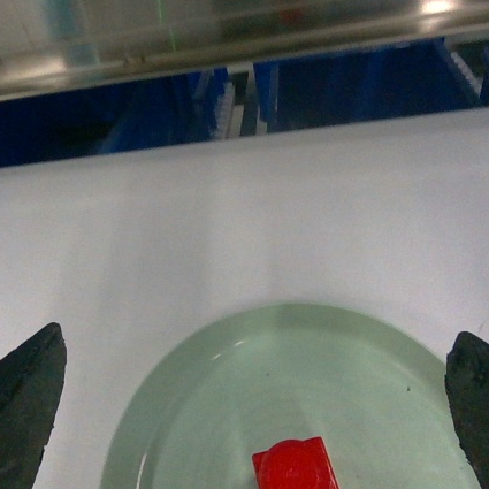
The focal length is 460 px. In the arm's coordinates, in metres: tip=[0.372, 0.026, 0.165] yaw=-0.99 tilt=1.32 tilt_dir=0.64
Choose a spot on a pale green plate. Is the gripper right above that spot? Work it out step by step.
Pale green plate: at (206, 411)
Where the gripper would land: below the image
Offset right in the image ~ -0.046 m
Offset up in the image ~ 0.055 m
Image right, in the arm's axes = (cos(yaw), sin(yaw)) = (cos(-0.99), sin(-0.99)) = (0.549, -0.836)
Image up, in the arm's axes = (-sin(yaw), cos(yaw)) = (0.836, 0.549)
Move = offset right * image right + offset up * image up = -0.046 * (0.549, -0.836) + 0.055 * (0.836, 0.549) = (0.021, 0.069) m
Target = tip + move = (0.372, 0.026) + (0.021, 0.069) = (0.393, 0.095) m
Length of the move = sqrt(0.021**2 + 0.069**2) = 0.072 m
Lined up (within 0.02 m)? 0.072 >= 0.02, so no
